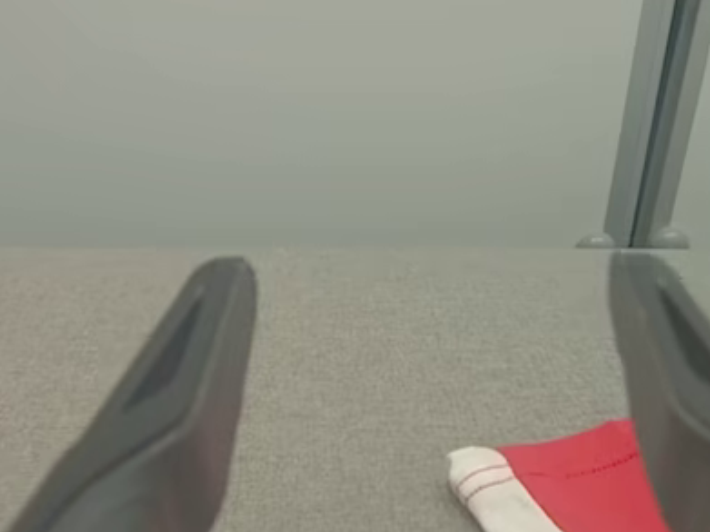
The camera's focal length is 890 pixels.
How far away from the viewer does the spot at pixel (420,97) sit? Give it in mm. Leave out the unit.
713

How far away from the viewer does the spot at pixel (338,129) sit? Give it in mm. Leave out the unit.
717

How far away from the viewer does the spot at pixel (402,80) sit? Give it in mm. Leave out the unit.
704

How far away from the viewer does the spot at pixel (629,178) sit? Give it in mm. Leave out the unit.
776

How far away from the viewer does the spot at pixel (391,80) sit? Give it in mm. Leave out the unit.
703

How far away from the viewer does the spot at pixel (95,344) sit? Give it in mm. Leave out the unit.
382

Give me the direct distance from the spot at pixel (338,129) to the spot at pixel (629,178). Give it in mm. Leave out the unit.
262

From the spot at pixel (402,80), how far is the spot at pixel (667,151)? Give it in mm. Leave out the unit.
251

